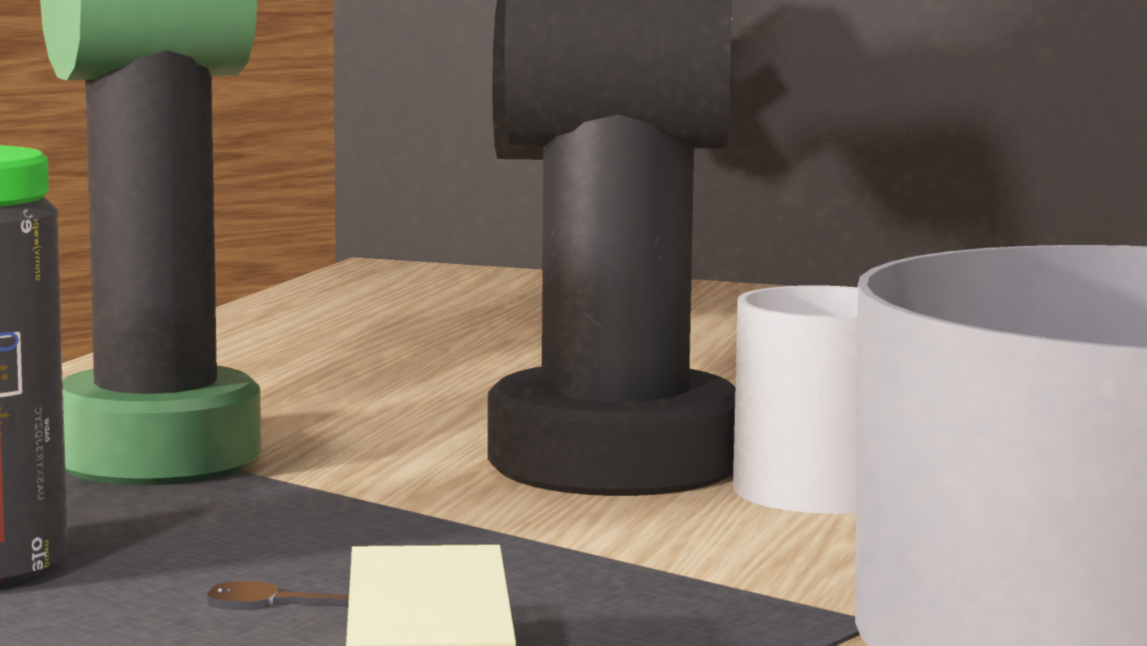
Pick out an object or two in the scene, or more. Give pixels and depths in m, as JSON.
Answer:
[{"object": "block", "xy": [428, 597], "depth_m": 0.708}]

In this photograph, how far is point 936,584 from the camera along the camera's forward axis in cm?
71.9

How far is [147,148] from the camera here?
3.098 ft

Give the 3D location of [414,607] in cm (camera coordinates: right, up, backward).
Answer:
(-4.7, -8.5, -69.8)

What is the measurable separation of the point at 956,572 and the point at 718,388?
0.289 metres

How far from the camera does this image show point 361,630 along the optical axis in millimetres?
677

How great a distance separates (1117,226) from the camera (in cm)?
138.5

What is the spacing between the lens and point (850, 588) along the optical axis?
83.2cm

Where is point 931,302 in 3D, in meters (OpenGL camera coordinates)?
(0.127, 0.007, -0.831)

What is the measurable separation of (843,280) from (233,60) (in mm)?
580

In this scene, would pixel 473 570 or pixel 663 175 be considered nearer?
pixel 473 570

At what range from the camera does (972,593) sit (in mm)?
708

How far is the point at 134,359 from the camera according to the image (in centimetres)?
96.1

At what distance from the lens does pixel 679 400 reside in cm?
96.9

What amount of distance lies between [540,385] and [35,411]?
0.253 m

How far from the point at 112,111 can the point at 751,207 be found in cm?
59.0

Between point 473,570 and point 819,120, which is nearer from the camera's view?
point 473,570
